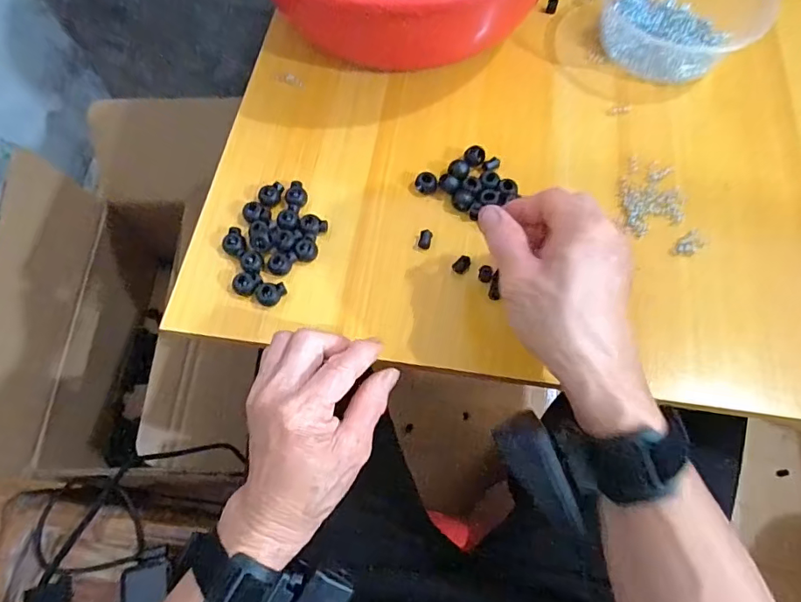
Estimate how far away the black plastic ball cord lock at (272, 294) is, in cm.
36.5
